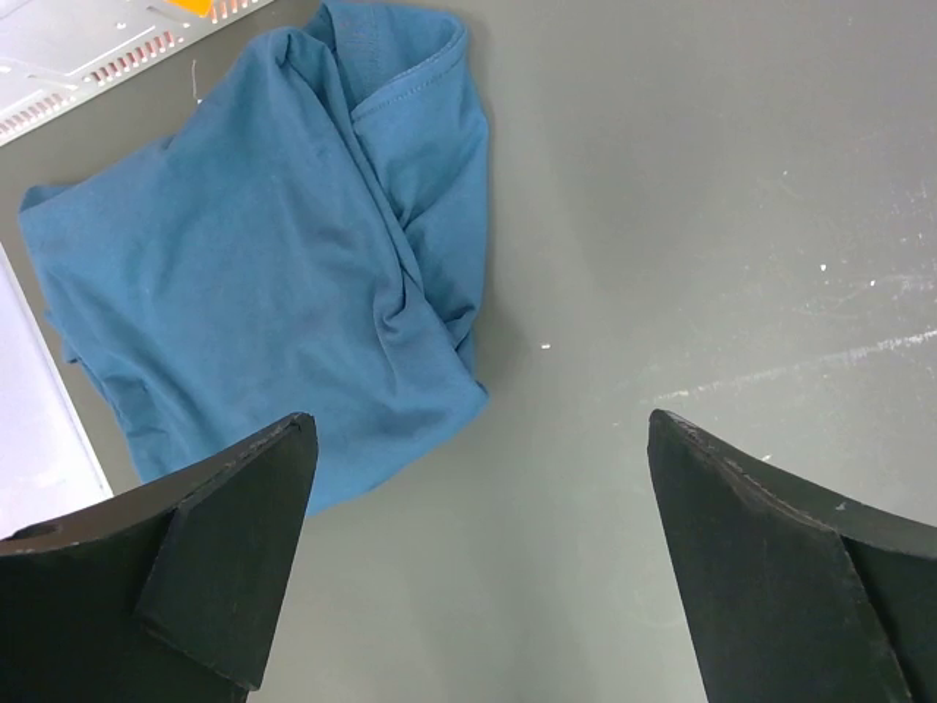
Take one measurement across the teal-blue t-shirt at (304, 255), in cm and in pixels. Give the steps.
True span ≈ 18.9 cm
Opposite edges: (208, 99), (425, 453)
Span in pixels = √((425 − 208)² + (453 − 99)²) = 415 px
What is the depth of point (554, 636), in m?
0.330
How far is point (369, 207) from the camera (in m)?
0.260
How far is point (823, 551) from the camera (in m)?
0.072
